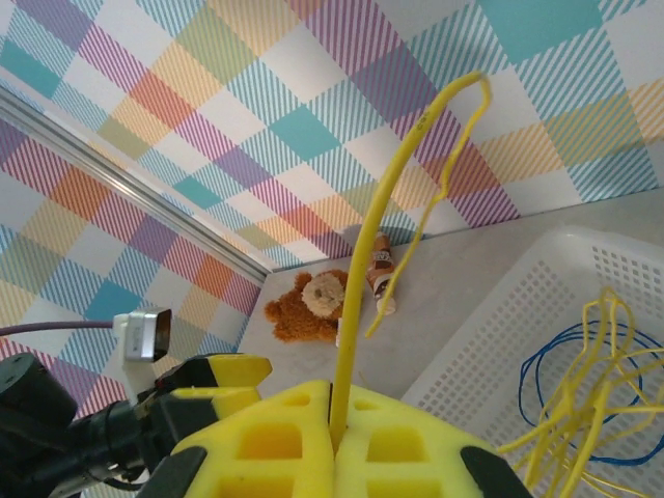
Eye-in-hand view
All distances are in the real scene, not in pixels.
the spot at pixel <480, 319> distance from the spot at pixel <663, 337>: 0.18 m
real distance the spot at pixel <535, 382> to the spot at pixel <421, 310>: 0.22 m
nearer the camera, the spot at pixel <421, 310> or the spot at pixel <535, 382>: the spot at pixel <535, 382>
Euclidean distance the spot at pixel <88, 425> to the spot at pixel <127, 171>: 0.69 m
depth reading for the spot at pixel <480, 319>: 0.48 m
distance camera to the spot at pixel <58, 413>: 0.31 m
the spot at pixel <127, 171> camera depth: 0.89 m
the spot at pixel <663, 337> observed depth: 0.43 m
